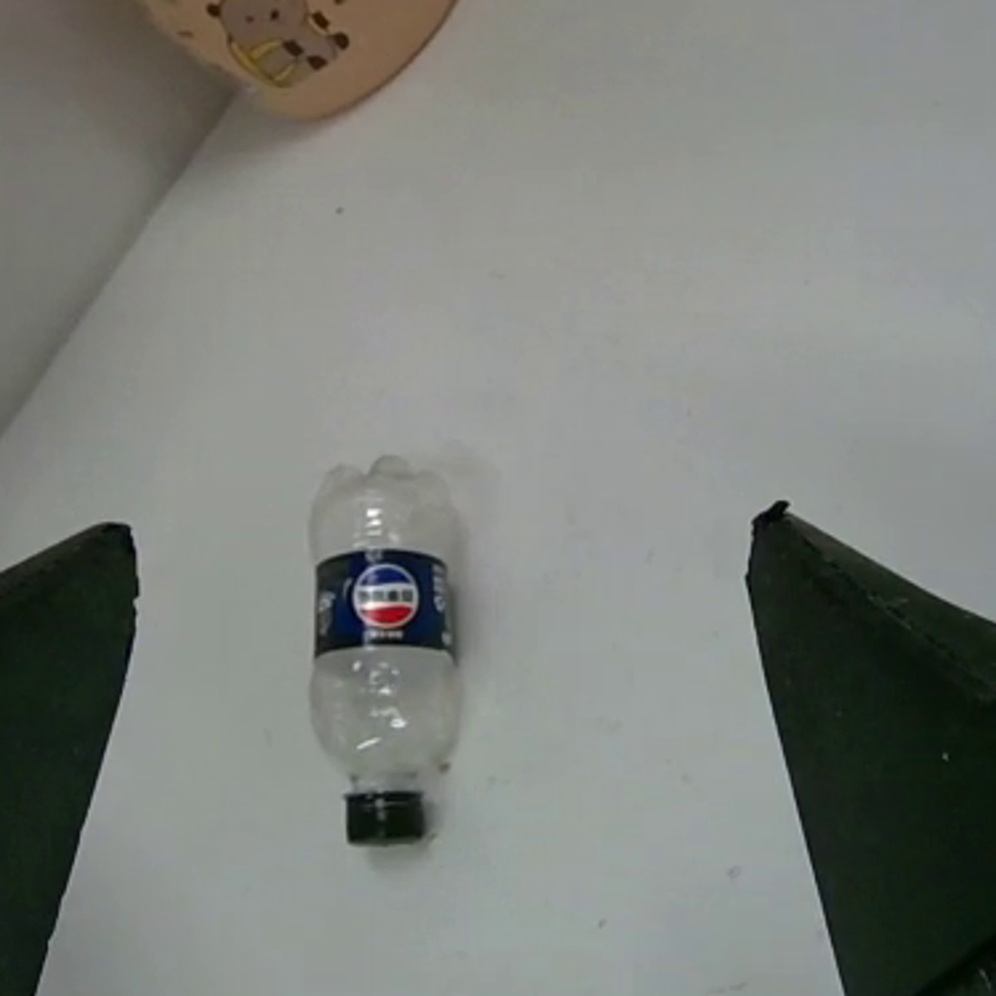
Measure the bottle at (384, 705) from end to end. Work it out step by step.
Actual size ≈ 15.8 cm
Endpoints: (384, 456), (384, 842)
Size in pixels = 842 - 456 = 386 px
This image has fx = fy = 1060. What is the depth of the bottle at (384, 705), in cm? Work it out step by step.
Depth = focal length · actual size / size in pixels = 1060 · 15.8 / 386 = 43.4 cm
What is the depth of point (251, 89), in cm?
72.4
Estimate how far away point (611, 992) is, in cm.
34.5
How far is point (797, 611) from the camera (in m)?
0.127
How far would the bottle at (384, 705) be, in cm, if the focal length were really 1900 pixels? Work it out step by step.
Depth = focal length · actual size / size in pixels = 1900 · 15.8 / 386 = 77.8 cm
